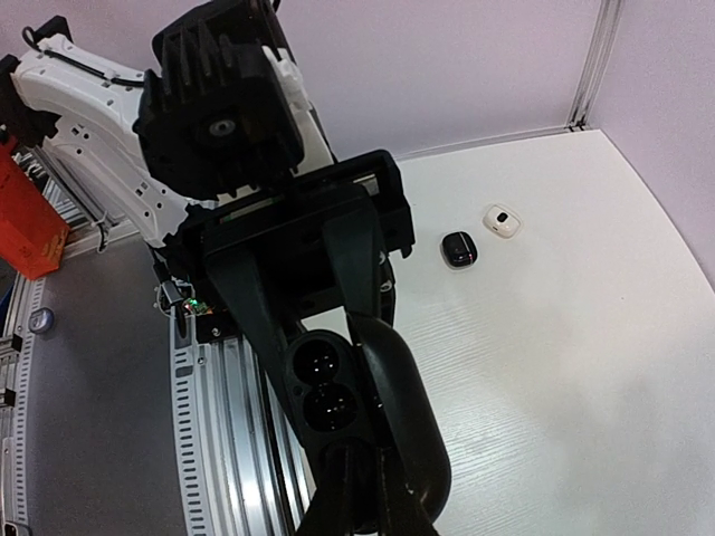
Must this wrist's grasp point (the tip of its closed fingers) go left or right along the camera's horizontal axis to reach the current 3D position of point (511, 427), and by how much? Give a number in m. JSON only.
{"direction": "right", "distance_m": 0.182}

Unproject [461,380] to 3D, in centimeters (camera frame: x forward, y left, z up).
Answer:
(44.6, -12.8, -14.0)

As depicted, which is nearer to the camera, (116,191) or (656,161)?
(116,191)

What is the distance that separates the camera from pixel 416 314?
500 millimetres

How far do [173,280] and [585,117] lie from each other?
851mm

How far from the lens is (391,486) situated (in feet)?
0.23

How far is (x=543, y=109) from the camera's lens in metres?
0.69

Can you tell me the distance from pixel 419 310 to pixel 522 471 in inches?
9.77

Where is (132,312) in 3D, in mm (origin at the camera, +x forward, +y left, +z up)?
(547, 371, -74)

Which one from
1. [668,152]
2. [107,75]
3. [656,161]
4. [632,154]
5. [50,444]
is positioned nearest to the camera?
[107,75]

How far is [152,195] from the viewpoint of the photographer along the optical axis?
0.39m

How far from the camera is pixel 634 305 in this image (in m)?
0.46

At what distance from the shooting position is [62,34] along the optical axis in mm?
240

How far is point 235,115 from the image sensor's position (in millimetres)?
89

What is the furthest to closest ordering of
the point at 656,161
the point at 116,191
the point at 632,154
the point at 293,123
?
1. the point at 632,154
2. the point at 656,161
3. the point at 116,191
4. the point at 293,123

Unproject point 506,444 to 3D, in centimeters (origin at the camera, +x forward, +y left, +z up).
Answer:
(39.6, -17.6, -21.1)

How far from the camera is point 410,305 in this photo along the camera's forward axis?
508 mm

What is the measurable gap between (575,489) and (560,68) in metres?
0.72

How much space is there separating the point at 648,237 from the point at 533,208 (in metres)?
0.22

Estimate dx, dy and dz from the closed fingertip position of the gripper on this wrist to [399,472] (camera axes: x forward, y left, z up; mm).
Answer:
(-16, -8, 6)

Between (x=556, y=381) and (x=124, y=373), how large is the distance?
0.61 meters

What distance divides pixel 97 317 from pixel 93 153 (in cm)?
34.4

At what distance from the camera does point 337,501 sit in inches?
2.63

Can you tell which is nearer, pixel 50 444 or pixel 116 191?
pixel 116 191

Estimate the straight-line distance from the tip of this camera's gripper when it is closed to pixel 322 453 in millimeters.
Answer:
15

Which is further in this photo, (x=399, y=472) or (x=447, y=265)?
(x=447, y=265)

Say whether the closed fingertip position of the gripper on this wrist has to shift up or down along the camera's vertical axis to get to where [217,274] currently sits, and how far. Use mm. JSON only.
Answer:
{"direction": "up", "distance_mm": 50}
